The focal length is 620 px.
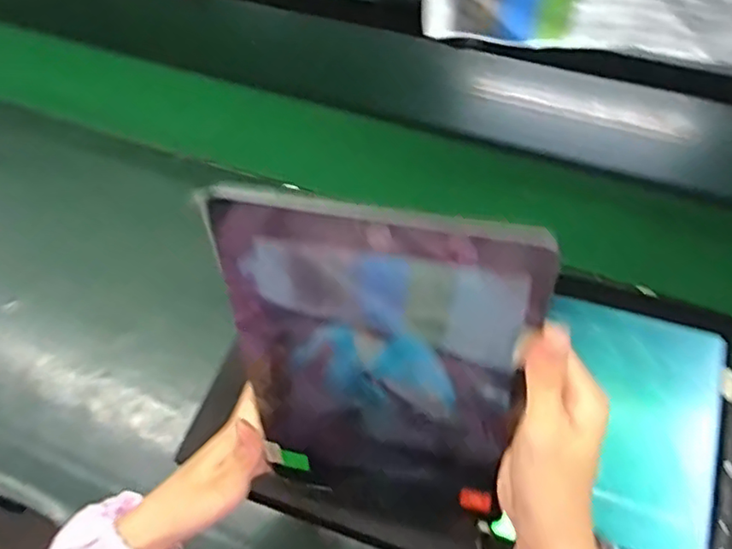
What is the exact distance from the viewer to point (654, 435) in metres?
0.52

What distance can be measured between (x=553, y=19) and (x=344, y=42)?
468 millimetres

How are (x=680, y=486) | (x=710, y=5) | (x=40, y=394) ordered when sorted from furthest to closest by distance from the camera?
(x=40, y=394)
(x=680, y=486)
(x=710, y=5)

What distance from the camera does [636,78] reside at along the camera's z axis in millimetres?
783

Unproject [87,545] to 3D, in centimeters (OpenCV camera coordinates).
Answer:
(-16.9, 16.5, 39.2)

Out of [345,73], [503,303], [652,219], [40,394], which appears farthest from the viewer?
[345,73]

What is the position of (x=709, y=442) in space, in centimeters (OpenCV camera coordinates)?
(27.8, 13.6, 49.3)

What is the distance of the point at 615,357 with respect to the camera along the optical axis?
1.858ft

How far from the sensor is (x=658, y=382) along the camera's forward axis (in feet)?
1.76

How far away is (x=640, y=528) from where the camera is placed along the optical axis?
48.9 centimetres

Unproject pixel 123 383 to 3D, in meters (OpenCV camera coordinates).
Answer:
(-0.228, 0.103, 0.600)

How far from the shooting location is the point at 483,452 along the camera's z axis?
0.38 metres

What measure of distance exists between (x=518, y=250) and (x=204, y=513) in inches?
10.13

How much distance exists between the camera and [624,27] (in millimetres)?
408

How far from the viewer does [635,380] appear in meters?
0.55

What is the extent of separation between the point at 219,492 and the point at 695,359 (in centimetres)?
41.1

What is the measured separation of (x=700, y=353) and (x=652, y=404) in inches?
2.53

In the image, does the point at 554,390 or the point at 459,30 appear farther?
the point at 459,30

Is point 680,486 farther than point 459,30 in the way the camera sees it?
Yes

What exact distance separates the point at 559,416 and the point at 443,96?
22.11 inches

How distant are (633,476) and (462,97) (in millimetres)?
482

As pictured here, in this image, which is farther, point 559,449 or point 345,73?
point 345,73

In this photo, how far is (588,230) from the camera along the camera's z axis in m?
0.70
